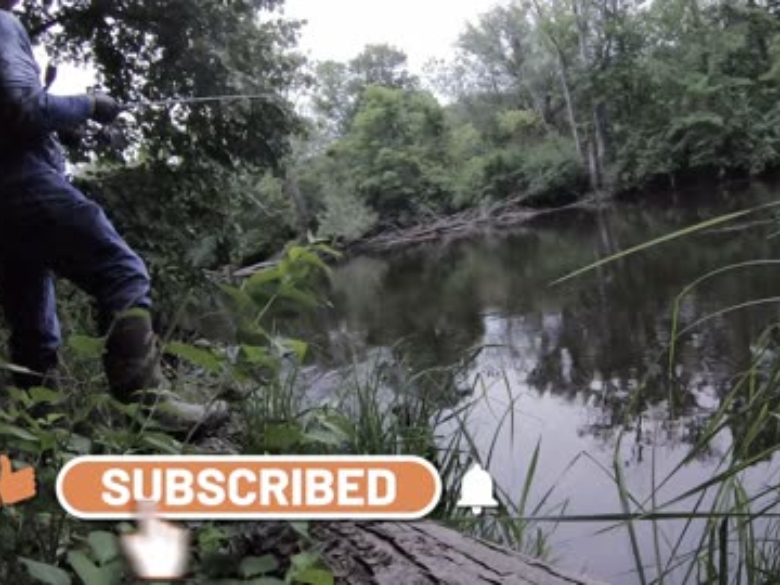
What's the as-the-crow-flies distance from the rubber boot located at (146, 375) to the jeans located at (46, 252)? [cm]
54.1
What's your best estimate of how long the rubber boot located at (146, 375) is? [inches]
16.5
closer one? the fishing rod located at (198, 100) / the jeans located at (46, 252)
jeans
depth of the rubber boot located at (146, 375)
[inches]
115.5
